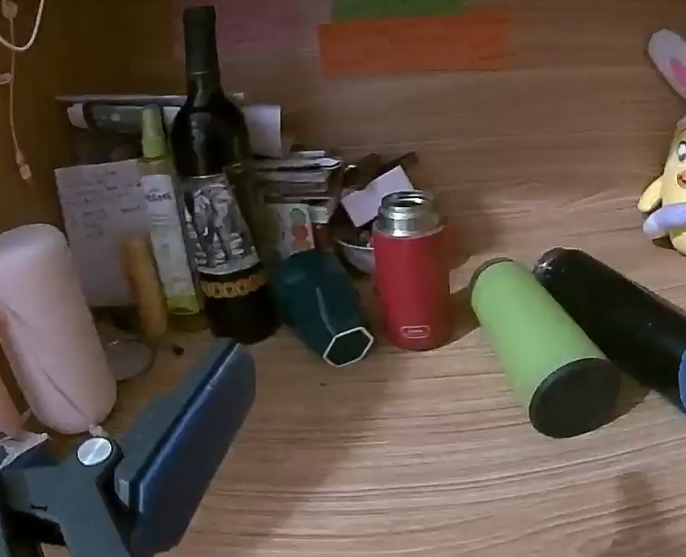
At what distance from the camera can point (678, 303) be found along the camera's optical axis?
42.3cm

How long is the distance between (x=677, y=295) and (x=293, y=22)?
509mm

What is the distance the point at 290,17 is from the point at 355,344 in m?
0.361

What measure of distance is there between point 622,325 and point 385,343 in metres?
0.205

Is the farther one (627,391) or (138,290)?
(138,290)

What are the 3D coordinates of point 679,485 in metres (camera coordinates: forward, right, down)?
(0.247, 0.195, 0.139)

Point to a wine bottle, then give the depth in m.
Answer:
(216,192), 0.408 m

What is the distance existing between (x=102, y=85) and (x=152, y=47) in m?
0.078

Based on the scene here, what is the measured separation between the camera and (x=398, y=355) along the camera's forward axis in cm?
43.7

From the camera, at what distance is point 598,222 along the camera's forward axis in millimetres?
583

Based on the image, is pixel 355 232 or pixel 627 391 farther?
pixel 355 232

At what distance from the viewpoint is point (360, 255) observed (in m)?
0.529

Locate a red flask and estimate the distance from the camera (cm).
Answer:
(411, 276), 40.1 cm

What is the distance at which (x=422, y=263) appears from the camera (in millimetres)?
396

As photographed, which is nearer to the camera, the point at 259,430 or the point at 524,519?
the point at 524,519

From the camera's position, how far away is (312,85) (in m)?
0.551

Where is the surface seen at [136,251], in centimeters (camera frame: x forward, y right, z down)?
(46.5, -20.1, -1.9)

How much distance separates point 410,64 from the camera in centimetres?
52.9

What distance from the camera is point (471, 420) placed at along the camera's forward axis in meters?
0.349
